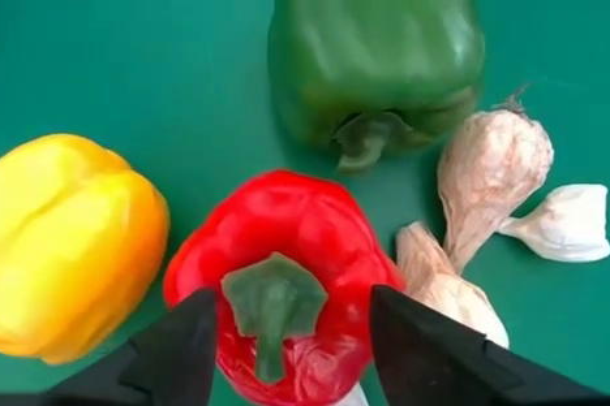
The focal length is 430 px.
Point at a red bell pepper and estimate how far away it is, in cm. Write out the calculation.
Location: (282, 293)
Opposite edges: (222, 202), (359, 376)
Apparent size = √((359 - 222)² + (376 - 202)²) = 221 px
Actual size ≈ 6.6 cm
Distance = focal length · actual size / apparent size = 430 · 6.6 / 221 = 12.8 cm
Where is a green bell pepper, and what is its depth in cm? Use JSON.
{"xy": [376, 65], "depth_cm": 13.7}
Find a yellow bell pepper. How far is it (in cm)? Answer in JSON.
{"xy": [47, 247], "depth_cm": 14.2}
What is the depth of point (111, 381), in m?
0.060
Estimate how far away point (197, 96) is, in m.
0.212
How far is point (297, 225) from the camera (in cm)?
12.4
